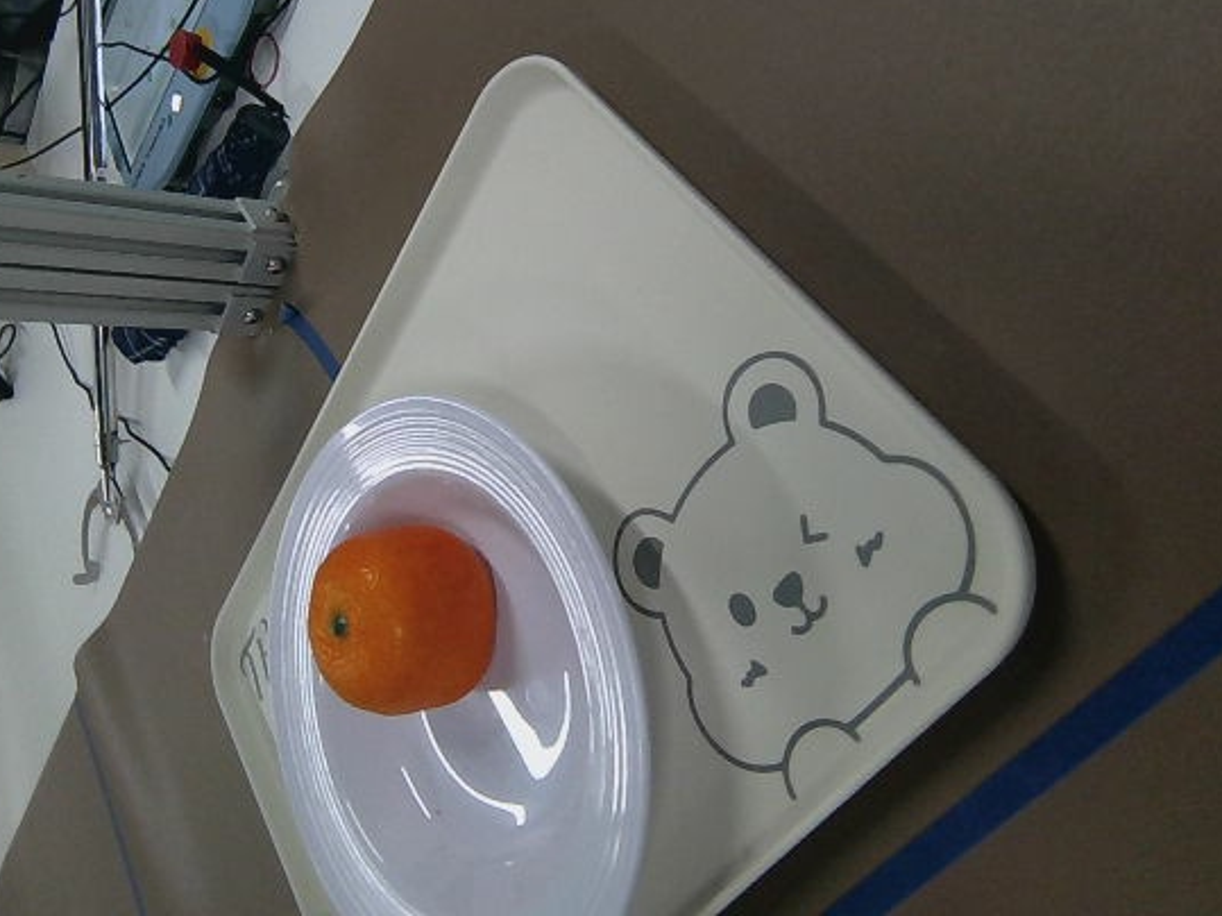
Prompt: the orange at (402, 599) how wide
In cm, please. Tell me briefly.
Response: Somewhere near 7.0 cm.

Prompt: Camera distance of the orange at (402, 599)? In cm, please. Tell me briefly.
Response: 37.5 cm or so.

